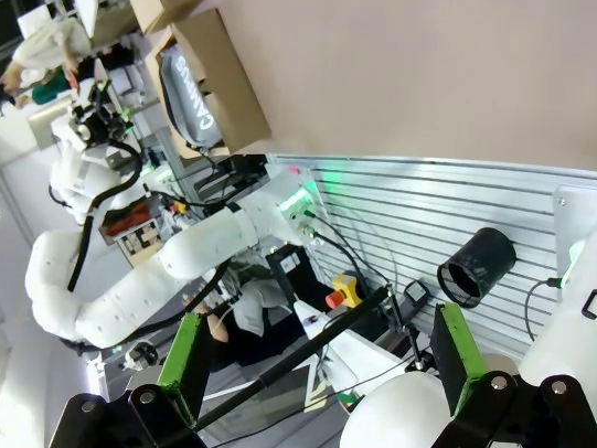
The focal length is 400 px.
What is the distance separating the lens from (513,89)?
0.281 m

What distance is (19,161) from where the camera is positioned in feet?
15.859

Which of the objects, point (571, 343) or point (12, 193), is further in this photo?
point (12, 193)

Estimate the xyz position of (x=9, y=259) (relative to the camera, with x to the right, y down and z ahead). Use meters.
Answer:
(-3.150, 0.403, 3.584)

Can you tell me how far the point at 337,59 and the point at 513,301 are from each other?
18.49 inches

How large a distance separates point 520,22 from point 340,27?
213 millimetres

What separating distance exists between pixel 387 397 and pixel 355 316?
0.400 metres

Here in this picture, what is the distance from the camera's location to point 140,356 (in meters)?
2.302

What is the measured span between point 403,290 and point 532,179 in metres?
0.472

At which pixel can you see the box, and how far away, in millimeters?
(222, 77), 622 millimeters

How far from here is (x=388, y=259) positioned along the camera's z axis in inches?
33.68

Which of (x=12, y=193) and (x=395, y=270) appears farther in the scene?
(x=12, y=193)

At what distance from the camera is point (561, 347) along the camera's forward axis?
0.275 m

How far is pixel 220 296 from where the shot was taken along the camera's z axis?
2671mm

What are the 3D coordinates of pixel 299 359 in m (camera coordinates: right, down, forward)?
(0.002, 0.222, 0.636)

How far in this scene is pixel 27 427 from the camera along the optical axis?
2.038m

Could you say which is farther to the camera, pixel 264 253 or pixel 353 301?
pixel 264 253

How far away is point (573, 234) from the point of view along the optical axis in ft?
1.382
